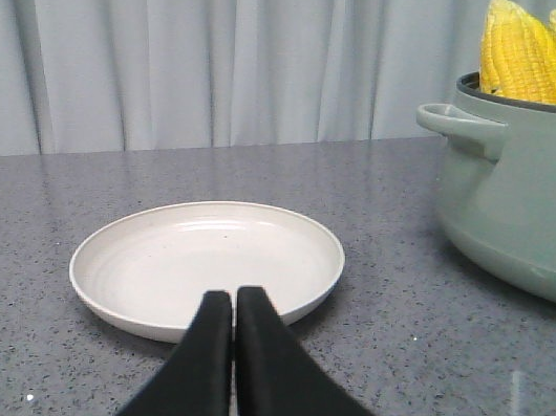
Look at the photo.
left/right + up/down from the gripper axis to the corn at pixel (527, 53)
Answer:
Right by 0.225 meters / up by 0.025 meters.
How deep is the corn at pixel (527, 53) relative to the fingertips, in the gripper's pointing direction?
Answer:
0.297 meters.
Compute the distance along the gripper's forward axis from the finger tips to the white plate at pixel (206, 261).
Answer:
0.268 meters.
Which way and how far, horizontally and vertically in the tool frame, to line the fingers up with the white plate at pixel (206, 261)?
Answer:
Left by 0.016 meters / down by 0.132 meters.
